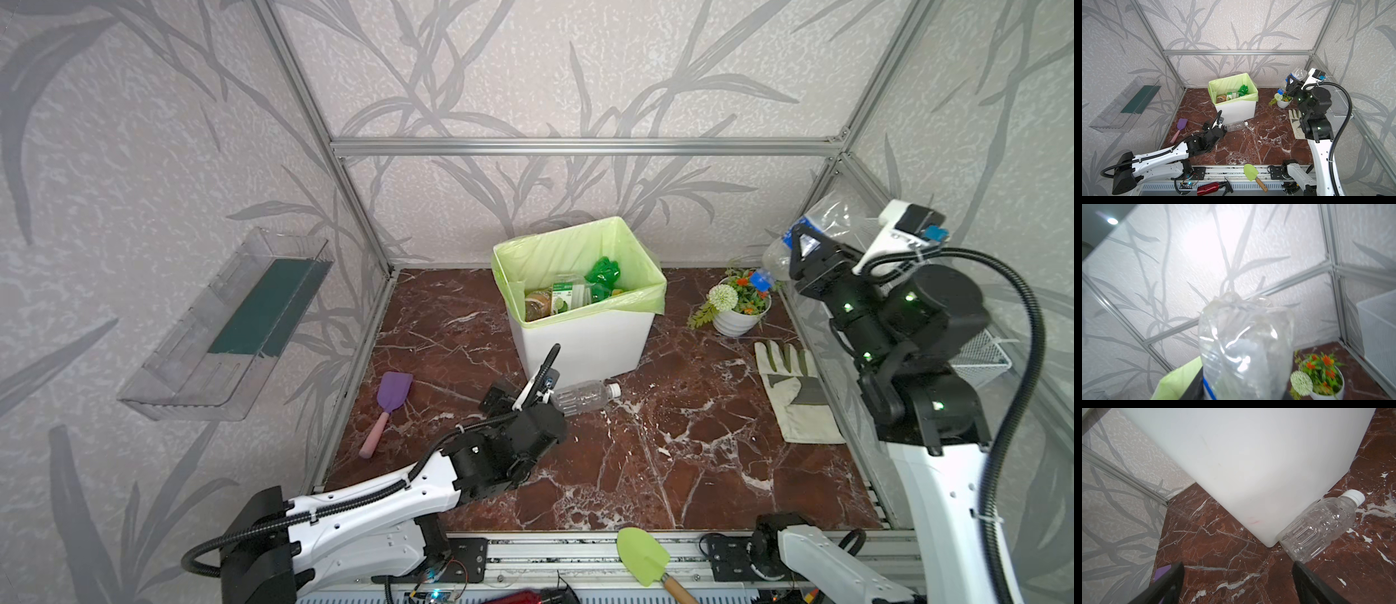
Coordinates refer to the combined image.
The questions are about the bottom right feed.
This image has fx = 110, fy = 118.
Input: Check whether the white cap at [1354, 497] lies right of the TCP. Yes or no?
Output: yes
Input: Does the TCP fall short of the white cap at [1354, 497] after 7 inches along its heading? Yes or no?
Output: no
